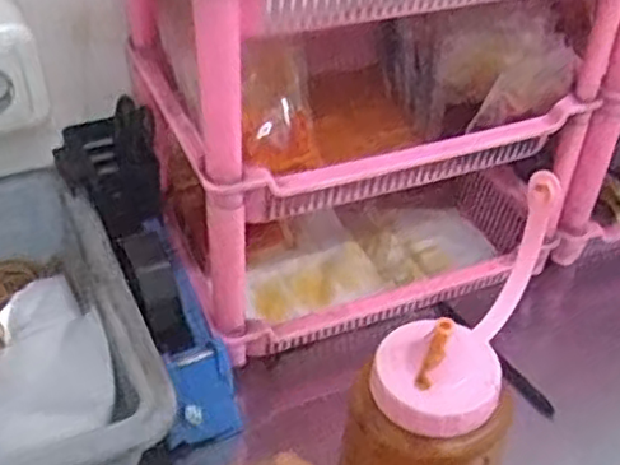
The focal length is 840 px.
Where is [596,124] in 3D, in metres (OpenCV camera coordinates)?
(0.215, -0.081, 0.622)

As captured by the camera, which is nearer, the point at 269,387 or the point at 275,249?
the point at 269,387

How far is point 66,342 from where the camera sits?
0.618 m

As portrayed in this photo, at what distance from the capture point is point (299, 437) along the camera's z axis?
2.157 feet

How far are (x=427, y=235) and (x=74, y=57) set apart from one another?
326mm

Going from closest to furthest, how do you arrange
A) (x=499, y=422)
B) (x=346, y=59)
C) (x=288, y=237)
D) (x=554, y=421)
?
(x=499, y=422) → (x=554, y=421) → (x=346, y=59) → (x=288, y=237)

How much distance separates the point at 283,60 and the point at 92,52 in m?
0.146

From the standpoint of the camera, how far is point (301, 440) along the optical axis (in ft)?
2.157

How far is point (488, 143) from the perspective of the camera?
586mm

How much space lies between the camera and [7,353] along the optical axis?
622mm

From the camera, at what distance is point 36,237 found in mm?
678

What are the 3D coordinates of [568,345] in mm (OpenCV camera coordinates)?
(237, 104, 753)

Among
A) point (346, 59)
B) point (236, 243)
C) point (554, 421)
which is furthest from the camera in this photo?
point (346, 59)

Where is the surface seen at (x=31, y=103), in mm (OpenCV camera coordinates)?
(-187, -86, 589)

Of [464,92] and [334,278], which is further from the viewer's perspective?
[334,278]

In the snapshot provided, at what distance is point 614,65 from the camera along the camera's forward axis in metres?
0.587

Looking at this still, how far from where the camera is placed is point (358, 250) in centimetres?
72.9

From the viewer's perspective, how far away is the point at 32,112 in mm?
594

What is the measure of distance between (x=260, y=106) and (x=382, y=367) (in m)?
0.277

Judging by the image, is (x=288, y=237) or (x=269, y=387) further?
(x=288, y=237)

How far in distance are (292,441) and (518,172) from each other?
0.297 metres

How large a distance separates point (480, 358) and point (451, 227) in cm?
38.6

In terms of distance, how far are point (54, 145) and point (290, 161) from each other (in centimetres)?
18.9
